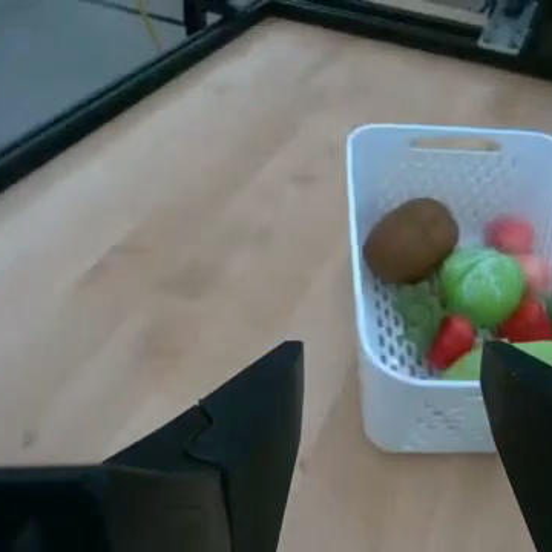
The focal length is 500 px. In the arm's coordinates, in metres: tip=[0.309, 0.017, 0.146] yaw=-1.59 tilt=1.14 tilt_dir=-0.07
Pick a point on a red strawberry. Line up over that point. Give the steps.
Red strawberry: at (451, 344)
Spot straight below the gripper: below the image
Offset right in the image ~ 0.058 m
Offset up in the image ~ 0.107 m
Image right, in the arm's axes = (cos(yaw), sin(yaw)) = (cos(-1.59), sin(-1.59)) = (-0.019, -1.000)
Image up, in the arm's axes = (-sin(yaw), cos(yaw)) = (1.000, -0.019)
Move = offset right * image right + offset up * image up = 0.058 * (-0.019, -1.000) + 0.107 * (1.000, -0.019) = (0.106, -0.060) m
Target = tip + move = (0.309, 0.017) + (0.106, -0.060) = (0.415, -0.043) m
Distance to move = sqrt(0.106**2 + (-0.060)**2) = 0.122 m
Lined up to begin with (within 0.02 m)? 0.122 >= 0.02, so no
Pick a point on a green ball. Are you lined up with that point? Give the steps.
Green ball: at (482, 276)
Spot straight below the gripper: below the image
Offset right in the image ~ 0.077 m
Offset up in the image ~ 0.144 m
Image right, in the arm's axes = (cos(yaw), sin(yaw)) = (cos(-1.59), sin(-1.59)) = (-0.019, -1.000)
Image up, in the arm's axes = (-sin(yaw), cos(yaw)) = (1.000, -0.019)
Move = offset right * image right + offset up * image up = 0.077 * (-0.019, -1.000) + 0.144 * (1.000, -0.019) = (0.143, -0.080) m
Target = tip + move = (0.309, 0.017) + (0.143, -0.080) = (0.452, -0.063) m
Distance to move = sqrt(0.143**2 + (-0.080)**2) = 0.164 m
Lined up (within 0.02 m)? 0.164 >= 0.02, so no
